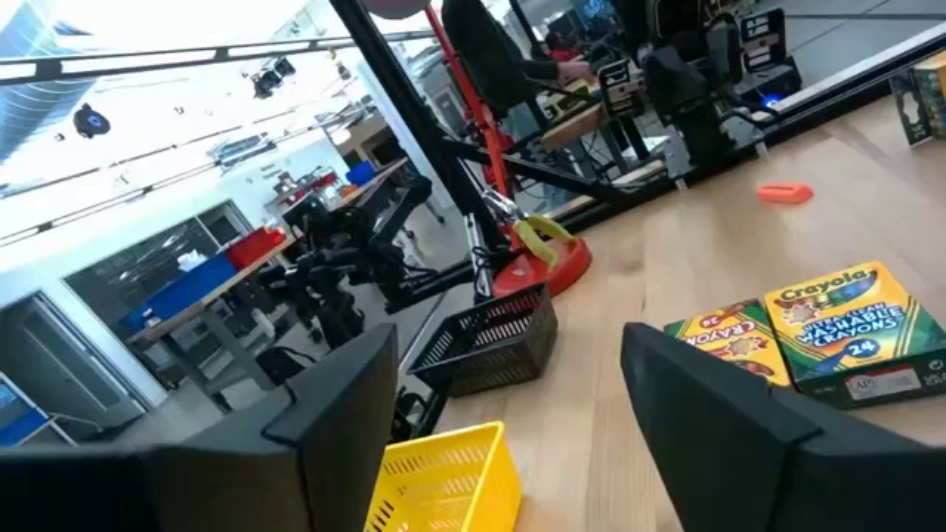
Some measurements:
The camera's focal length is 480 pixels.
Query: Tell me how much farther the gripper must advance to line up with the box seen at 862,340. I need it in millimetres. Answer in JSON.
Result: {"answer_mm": 142}
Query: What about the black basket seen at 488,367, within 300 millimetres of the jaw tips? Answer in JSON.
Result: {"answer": false}
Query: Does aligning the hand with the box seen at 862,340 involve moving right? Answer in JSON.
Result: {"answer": true}
